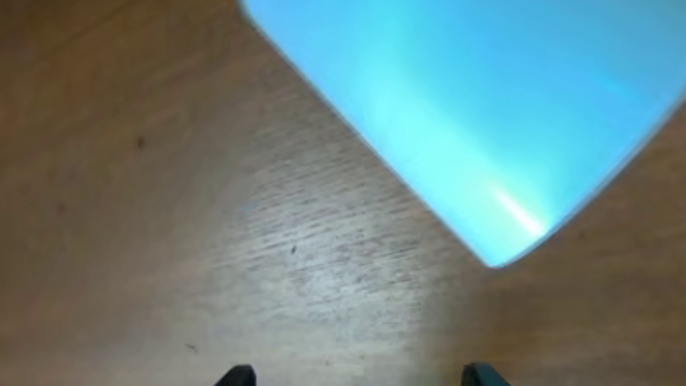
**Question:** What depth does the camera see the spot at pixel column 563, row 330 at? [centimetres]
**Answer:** Approx. 20.4 centimetres

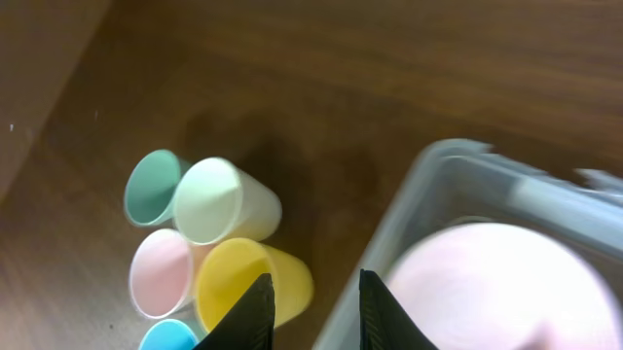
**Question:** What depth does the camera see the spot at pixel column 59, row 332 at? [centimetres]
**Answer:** Approx. 44.3 centimetres

